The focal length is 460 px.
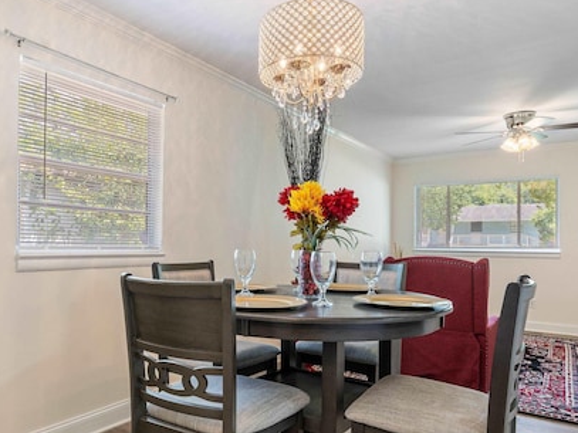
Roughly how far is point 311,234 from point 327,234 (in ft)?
0.54

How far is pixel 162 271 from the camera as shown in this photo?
2.22 meters

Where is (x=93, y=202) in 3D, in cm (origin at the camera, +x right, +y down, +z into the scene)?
(-118, -8, 264)

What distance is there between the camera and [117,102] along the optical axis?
280cm

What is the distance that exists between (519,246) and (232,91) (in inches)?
192

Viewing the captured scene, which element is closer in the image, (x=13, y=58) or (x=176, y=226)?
(x=13, y=58)

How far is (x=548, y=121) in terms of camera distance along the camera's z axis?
17.1ft

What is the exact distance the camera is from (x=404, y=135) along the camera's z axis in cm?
593

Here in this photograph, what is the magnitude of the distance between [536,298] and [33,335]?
612cm

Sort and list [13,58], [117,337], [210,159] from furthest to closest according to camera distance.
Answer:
[210,159], [117,337], [13,58]

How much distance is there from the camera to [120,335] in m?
2.72

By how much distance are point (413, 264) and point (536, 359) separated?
2.48 meters

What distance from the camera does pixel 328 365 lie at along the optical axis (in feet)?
5.23

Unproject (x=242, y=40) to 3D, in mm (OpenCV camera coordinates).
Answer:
(-325, -1173, 3109)

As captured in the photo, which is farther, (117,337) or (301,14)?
(117,337)

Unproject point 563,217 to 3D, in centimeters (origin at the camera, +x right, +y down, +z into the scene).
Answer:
(354, 3, 640)

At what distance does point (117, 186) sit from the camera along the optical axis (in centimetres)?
280

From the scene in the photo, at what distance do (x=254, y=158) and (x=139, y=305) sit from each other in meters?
2.75

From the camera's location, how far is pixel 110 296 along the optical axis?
8.78 ft

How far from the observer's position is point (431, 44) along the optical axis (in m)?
3.31

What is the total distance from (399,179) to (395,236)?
905mm

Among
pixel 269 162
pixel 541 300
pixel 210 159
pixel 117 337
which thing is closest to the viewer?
pixel 117 337

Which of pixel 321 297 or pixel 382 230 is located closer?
pixel 321 297
